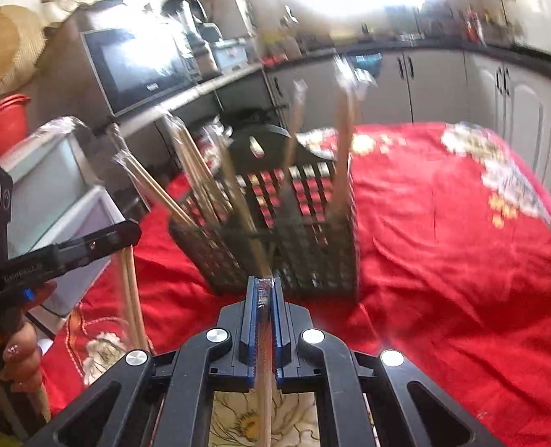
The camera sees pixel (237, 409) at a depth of 18 cm.
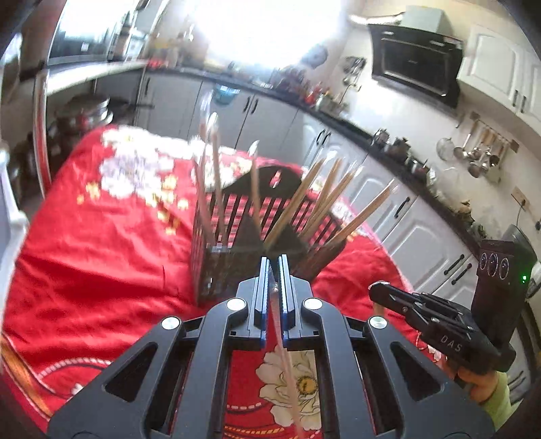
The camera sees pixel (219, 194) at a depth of 21 cm.
